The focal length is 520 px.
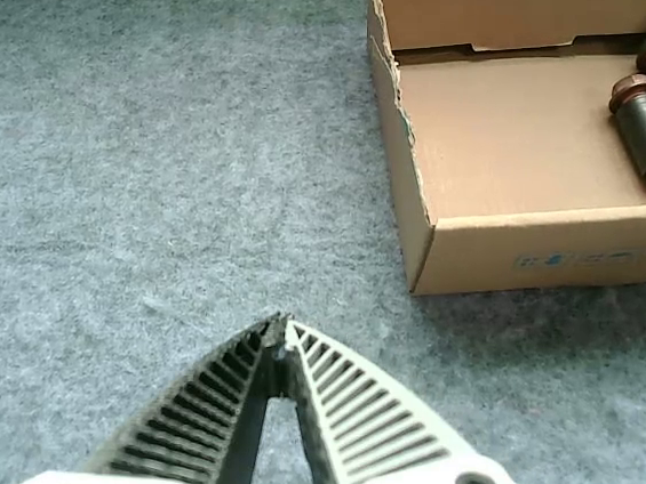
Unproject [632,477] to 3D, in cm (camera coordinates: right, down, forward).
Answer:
(10.0, 7.6, 16.8)

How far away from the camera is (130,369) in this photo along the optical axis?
0.190 meters

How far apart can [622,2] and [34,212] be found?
11.33 inches

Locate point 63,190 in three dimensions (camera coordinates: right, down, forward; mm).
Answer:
(-118, -24, 233)

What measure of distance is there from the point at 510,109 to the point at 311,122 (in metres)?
0.093

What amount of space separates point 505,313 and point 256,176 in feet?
0.393

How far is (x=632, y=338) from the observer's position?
0.191 m

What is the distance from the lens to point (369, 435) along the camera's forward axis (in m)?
0.091

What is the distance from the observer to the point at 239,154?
239 millimetres

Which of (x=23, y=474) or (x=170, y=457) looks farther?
(x=23, y=474)

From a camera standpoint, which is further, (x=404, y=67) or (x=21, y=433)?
(x=404, y=67)

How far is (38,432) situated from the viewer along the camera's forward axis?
180 mm

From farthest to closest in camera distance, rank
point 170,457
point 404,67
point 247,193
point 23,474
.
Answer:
point 404,67 → point 247,193 → point 23,474 → point 170,457

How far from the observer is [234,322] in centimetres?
19.8

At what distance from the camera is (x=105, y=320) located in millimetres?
200

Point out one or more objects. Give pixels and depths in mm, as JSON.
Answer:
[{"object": "box", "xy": [425, 223], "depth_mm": 160}]

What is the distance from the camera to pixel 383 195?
0.226 m

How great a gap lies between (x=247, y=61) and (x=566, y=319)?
0.194 meters
